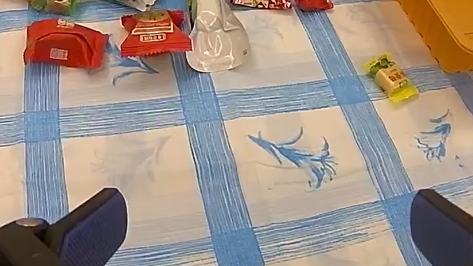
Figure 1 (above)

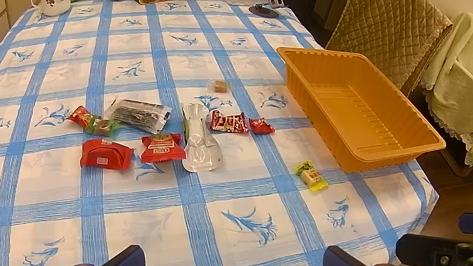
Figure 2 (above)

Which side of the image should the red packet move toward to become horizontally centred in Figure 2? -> right
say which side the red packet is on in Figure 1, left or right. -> left
